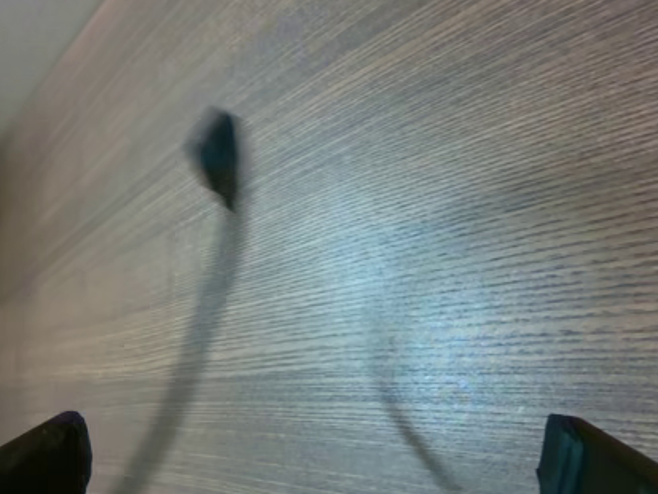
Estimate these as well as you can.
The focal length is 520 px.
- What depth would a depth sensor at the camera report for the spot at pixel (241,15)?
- 33.4 cm
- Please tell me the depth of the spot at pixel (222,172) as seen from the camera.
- 32.8 cm
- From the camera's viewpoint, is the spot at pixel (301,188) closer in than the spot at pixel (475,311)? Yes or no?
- no
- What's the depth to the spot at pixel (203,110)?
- 35.3 cm
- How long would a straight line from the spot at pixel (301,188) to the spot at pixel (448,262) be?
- 9.8 cm
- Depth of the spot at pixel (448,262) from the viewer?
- 20.4 cm
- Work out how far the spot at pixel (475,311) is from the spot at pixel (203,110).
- 24.3 cm
